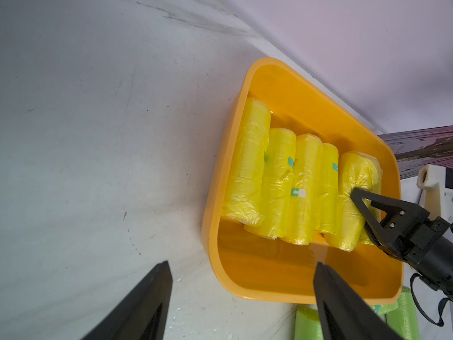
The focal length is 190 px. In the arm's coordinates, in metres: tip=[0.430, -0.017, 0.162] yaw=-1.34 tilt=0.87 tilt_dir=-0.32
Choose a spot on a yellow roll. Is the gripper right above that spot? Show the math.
Yellow roll: pixel (242, 204)
Going straight down, the gripper lands at: (202, 253)
Gap right in the picture ~ 0.040 m
Gap up in the picture ~ 0.039 m
Picture right, in the arm's axes = (cos(yaw), sin(yaw)) = (cos(-1.34), sin(-1.34)) = (0.229, -0.973)
Picture up, in the arm's axes = (-sin(yaw), cos(yaw)) = (0.973, 0.229)
Move = gap right * picture right + gap up * picture up = 0.040 * (0.229, -0.973) + 0.039 * (0.973, 0.229) = (0.047, -0.030) m
Goal = tip + move = (0.430, -0.017) + (0.047, -0.030) = (0.477, -0.047) m
Length of the move = sqrt(0.047**2 + (-0.030)**2) = 0.056 m
Lined up (within 0.02 m)? 0.056 >= 0.02, so no
